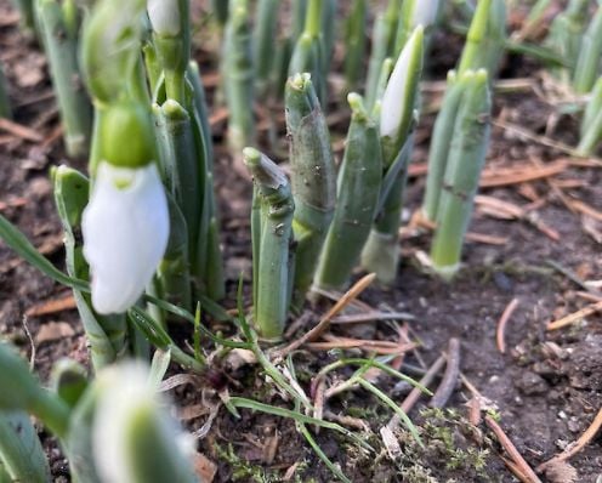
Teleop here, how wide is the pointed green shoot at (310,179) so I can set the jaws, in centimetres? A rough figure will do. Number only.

1

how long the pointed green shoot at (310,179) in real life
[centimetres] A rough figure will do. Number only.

5

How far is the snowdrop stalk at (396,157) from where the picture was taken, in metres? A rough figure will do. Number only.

0.29

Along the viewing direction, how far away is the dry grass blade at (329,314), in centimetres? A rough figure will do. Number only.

30

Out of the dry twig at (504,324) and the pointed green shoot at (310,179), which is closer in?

pointed green shoot

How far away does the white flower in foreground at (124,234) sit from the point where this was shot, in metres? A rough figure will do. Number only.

0.22

